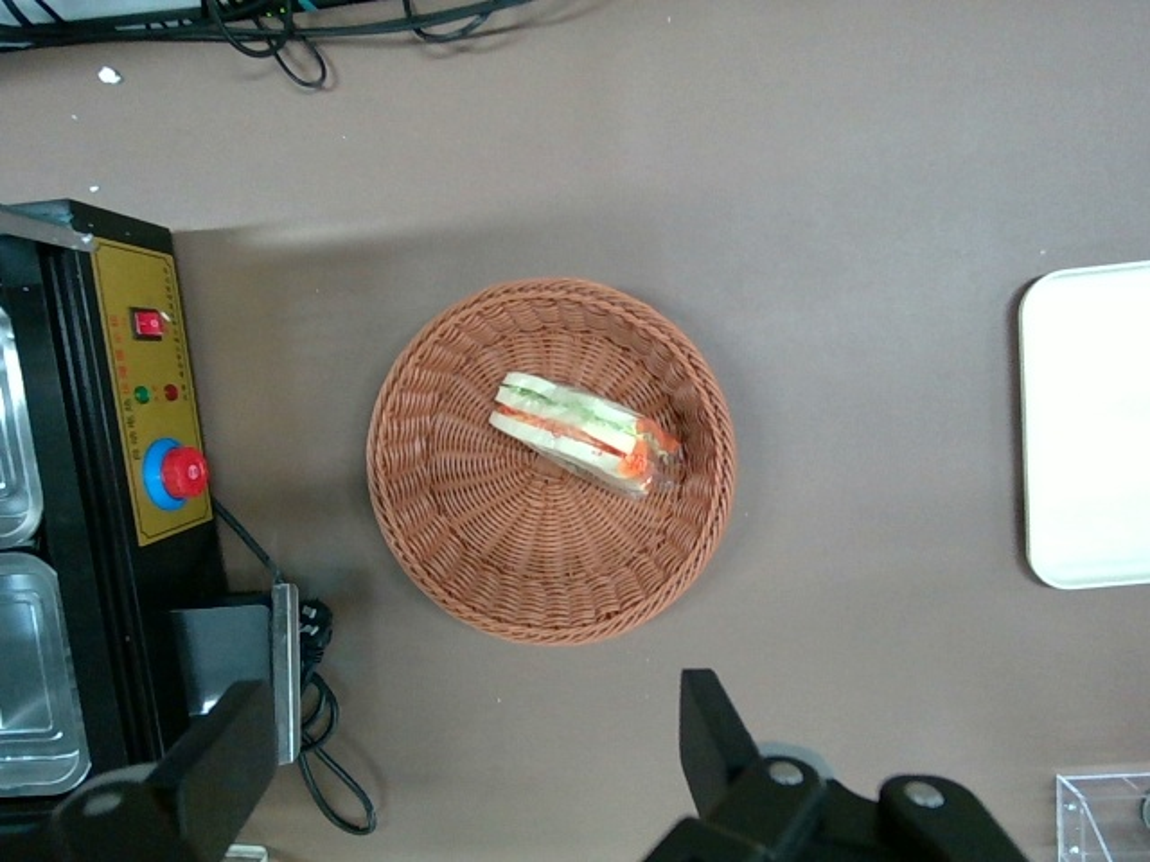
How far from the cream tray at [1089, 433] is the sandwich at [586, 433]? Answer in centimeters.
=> 42.8 centimetres
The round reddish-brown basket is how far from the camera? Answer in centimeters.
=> 58.7 centimetres
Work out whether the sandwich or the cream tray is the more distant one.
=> the cream tray
